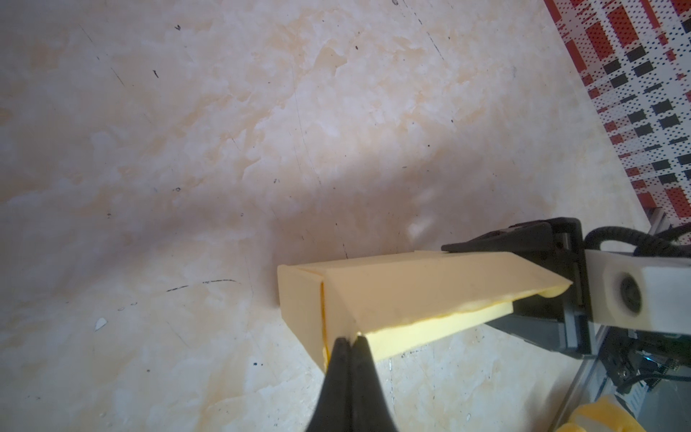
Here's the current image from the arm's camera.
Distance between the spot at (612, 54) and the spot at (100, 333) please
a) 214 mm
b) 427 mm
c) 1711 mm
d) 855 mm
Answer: d
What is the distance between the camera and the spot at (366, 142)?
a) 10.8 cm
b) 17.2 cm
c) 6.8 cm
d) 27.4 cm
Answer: d
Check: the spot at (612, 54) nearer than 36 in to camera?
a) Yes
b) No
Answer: a
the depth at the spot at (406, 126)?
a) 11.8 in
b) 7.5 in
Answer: a
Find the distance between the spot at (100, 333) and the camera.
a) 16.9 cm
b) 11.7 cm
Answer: a
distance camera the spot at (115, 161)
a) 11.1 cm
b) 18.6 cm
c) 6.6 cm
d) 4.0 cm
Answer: b
